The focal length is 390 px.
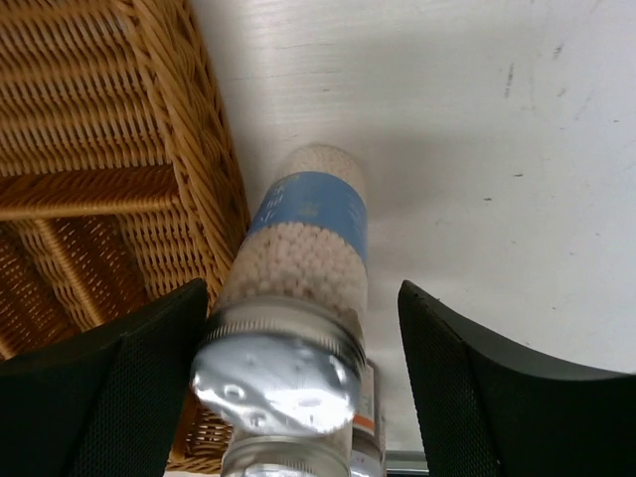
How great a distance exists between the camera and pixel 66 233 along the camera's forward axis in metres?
0.226

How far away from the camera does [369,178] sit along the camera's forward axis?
239 mm

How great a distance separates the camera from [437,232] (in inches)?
10.10

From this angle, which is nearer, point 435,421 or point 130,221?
point 435,421

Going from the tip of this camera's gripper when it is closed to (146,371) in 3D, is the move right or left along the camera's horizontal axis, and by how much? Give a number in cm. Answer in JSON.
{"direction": "left", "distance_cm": 3.7}

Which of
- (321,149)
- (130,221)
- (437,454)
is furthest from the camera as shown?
(130,221)

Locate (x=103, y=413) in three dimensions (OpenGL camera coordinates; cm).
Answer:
(-4.3, -3.4, -7.8)

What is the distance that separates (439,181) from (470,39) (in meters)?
0.078

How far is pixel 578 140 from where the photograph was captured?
0.214 m

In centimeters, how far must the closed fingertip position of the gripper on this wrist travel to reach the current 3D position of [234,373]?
4.4

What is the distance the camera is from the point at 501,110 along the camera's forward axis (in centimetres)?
20.9

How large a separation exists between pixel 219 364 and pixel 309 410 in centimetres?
3.1

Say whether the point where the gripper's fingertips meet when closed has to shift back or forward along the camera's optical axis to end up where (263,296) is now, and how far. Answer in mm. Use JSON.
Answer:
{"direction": "back", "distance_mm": 26}

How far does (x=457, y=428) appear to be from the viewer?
8.3 cm

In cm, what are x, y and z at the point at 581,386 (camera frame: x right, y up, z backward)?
(3.0, -1.6, -4.4)

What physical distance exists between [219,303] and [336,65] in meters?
0.143

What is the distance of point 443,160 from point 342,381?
159 millimetres

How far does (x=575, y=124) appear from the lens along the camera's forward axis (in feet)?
0.688

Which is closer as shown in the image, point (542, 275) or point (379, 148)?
point (379, 148)

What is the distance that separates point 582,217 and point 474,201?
0.069 metres

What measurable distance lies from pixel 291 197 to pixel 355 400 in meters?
0.090

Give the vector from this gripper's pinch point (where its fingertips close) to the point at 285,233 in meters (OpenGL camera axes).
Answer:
(-0.006, 0.021, 0.000)

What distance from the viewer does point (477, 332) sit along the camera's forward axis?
0.309ft

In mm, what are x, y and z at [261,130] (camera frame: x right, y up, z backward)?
(-33, 67, -228)

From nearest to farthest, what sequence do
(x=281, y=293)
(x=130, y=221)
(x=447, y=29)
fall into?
1. (x=281, y=293)
2. (x=447, y=29)
3. (x=130, y=221)

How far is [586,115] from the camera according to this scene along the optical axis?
206 mm

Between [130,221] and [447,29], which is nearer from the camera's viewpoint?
[447,29]
